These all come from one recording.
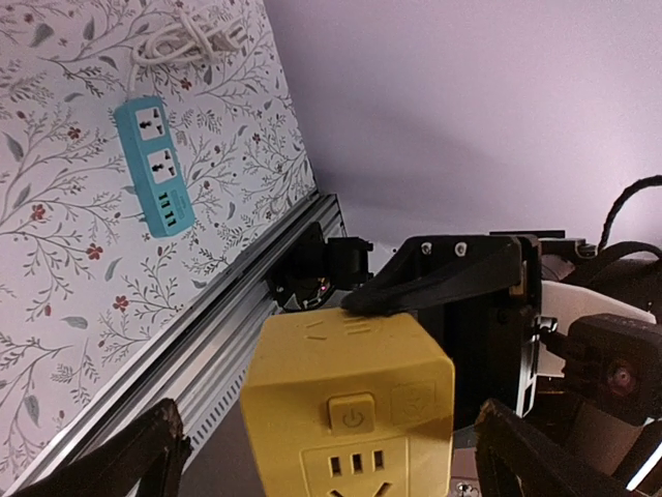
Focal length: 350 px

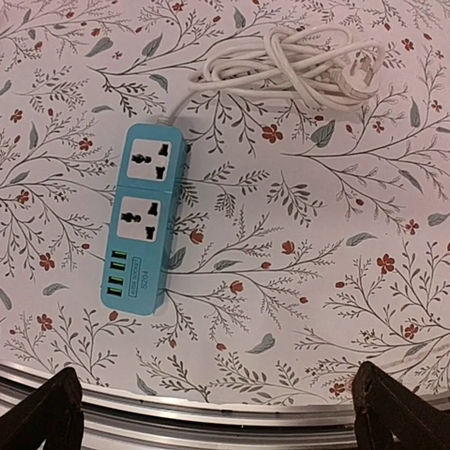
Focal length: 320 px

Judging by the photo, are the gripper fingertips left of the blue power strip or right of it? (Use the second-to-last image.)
Right.
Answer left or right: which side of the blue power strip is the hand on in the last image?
Right.
